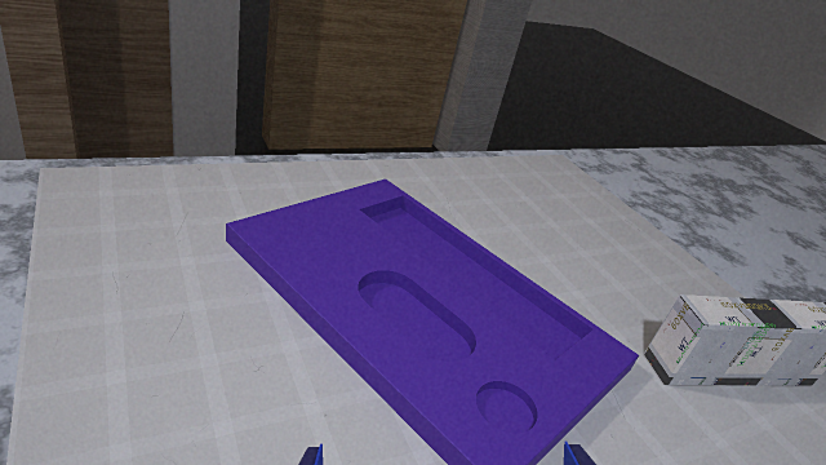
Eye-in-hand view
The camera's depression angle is 33°.
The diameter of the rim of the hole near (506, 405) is 2.9 centimeters.
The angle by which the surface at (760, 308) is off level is 0°.
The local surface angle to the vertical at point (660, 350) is 0°.
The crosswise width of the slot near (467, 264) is 4.1 centimeters.
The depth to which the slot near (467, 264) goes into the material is 1.0 centimeters.
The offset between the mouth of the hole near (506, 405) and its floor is 0.5 centimeters.
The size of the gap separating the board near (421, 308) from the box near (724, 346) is 1.6 centimeters.
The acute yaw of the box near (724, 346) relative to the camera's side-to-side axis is 10°.
